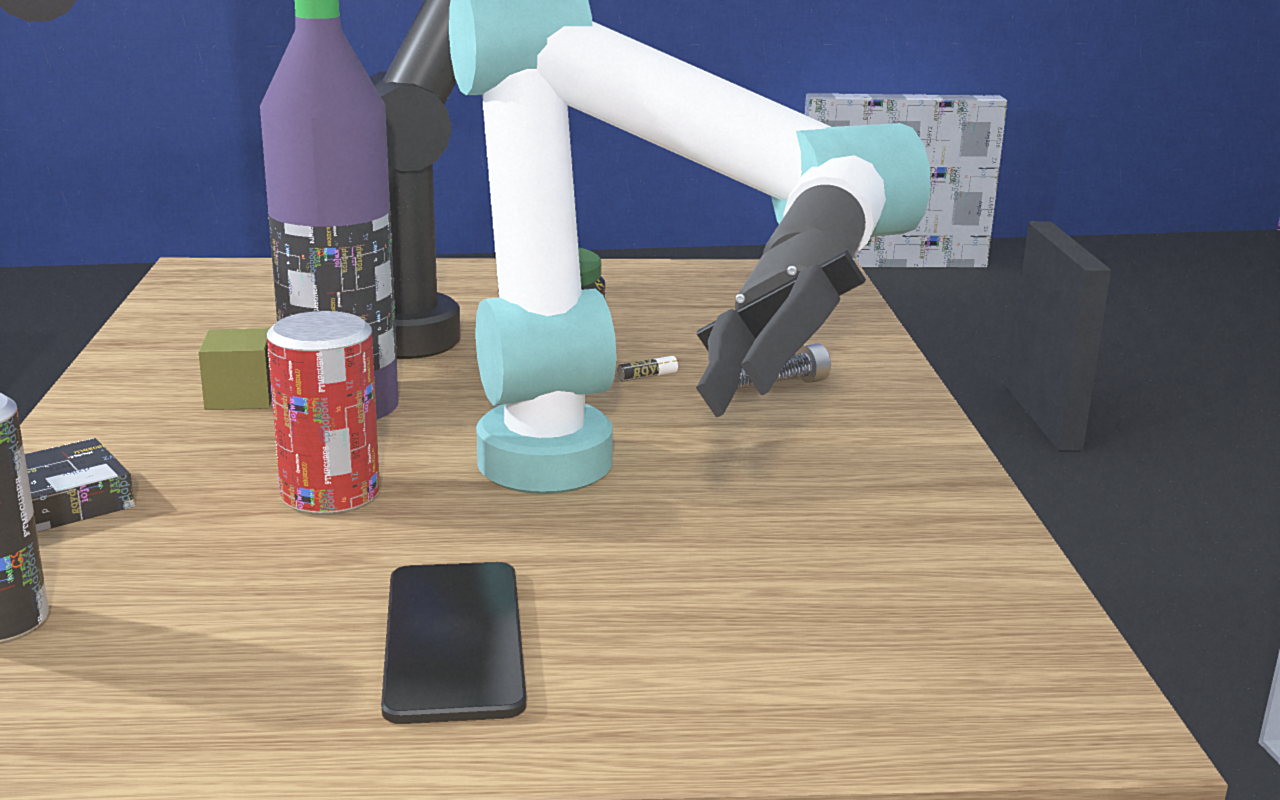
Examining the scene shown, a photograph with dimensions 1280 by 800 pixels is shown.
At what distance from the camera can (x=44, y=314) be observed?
10.492 feet

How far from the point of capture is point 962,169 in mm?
3590

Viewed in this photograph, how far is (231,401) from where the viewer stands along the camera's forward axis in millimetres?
1090

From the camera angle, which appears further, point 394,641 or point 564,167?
point 564,167

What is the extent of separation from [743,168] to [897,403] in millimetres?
299

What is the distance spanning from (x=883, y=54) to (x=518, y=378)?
3.00 metres

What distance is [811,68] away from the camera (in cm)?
369.1

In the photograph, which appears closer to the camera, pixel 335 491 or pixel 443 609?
pixel 443 609

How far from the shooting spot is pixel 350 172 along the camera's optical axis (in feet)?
3.29

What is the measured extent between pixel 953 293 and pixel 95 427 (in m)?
2.72

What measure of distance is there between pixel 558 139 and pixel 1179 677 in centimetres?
139.4

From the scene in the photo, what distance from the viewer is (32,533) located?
2.562 ft

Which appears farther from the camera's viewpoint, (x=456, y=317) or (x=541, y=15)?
(x=456, y=317)

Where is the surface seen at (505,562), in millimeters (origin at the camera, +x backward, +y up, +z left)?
(-882, -101, 84)

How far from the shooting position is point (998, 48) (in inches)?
148.11

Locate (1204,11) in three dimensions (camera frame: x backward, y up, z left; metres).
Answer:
(-3.827, 1.047, -1.521)

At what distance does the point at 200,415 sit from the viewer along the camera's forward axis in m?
1.08
